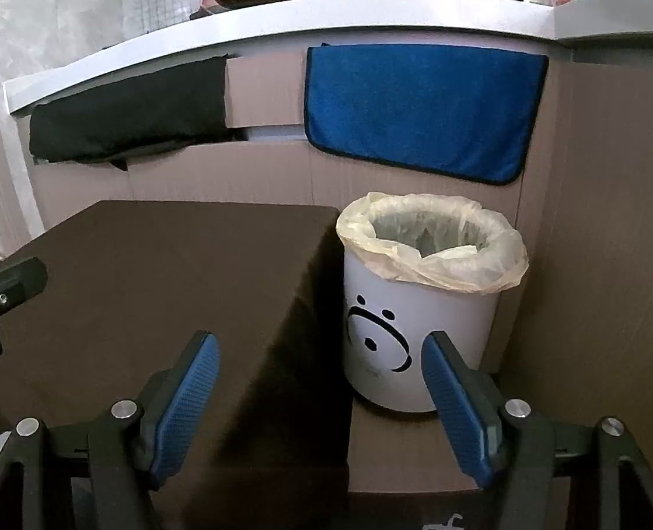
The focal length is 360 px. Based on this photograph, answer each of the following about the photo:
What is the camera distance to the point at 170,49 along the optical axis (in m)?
0.51

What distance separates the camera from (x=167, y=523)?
175mm

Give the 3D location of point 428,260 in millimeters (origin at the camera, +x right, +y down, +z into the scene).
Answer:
(113, -4, 385)

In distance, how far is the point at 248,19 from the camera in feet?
1.51

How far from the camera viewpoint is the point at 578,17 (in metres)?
0.28

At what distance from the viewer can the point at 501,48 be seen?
1.382ft

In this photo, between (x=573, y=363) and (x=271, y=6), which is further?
(x=271, y=6)

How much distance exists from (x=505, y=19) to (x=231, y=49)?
449 mm

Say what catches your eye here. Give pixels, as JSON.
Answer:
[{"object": "yellowish liner bag", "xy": [439, 244]}]

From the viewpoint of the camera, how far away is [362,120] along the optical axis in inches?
20.83

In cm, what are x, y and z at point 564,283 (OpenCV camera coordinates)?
(34.7, 3.2, 44.2)

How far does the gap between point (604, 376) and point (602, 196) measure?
0.21 m

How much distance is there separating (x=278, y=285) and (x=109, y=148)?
0.55 metres

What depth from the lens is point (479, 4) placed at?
37.3 cm

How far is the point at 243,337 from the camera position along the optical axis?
13.31 inches

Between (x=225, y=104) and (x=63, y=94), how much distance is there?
0.50m

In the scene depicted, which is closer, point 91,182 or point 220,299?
point 220,299

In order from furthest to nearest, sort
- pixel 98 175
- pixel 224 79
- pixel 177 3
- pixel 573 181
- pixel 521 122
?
pixel 177 3
pixel 98 175
pixel 224 79
pixel 521 122
pixel 573 181
